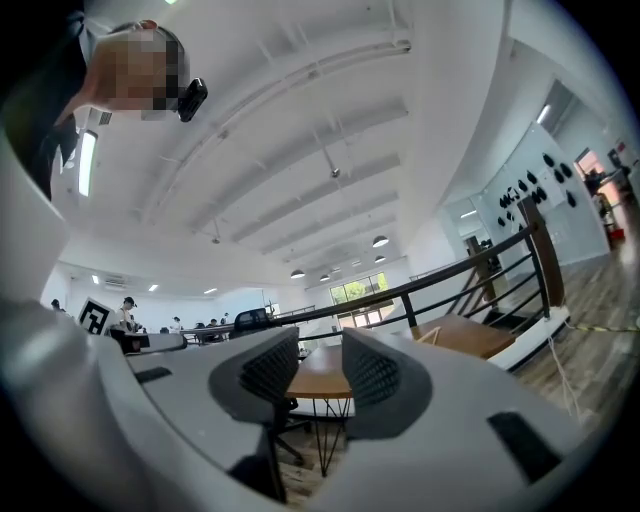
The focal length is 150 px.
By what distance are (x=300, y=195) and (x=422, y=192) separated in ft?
9.84

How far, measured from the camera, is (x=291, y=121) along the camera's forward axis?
6.313 ft

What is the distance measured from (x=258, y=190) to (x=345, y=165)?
207.6 cm

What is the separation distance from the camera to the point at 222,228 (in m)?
3.91

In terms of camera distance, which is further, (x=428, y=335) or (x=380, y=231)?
(x=380, y=231)

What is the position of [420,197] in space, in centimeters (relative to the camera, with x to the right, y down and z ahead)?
(246.9, -135.4, 314.4)

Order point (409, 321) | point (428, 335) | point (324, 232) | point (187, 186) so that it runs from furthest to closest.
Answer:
point (324, 232) → point (187, 186) → point (409, 321) → point (428, 335)

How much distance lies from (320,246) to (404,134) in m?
4.72

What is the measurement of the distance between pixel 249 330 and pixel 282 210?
3437 mm

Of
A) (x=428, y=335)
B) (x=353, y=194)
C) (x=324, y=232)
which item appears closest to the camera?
(x=428, y=335)

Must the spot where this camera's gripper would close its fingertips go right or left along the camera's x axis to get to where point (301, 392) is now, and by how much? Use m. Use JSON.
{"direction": "left", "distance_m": 0.064}

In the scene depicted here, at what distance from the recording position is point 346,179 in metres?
3.57

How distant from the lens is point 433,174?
2.22 metres

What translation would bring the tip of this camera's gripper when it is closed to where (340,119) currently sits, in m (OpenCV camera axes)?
(0.369, -2.335, 1.950)

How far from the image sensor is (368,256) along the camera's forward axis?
21.283 ft

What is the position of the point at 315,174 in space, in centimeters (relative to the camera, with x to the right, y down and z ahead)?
(-8.8, -179.9, 321.3)

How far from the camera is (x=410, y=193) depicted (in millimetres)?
3595

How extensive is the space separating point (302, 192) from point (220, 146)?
2.16m

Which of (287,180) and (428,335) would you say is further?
(287,180)

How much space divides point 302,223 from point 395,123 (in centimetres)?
372.8

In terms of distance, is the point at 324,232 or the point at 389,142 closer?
the point at 389,142

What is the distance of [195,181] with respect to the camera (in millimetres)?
2276

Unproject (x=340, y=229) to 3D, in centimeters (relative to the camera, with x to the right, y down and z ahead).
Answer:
(78.2, -86.6, 547.1)

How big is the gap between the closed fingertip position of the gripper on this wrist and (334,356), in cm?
90.6

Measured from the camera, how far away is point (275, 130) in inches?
78.94

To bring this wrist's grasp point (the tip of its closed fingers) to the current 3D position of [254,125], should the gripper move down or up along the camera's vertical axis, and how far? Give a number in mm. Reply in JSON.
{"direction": "up", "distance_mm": 2022}

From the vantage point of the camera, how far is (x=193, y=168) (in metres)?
2.01
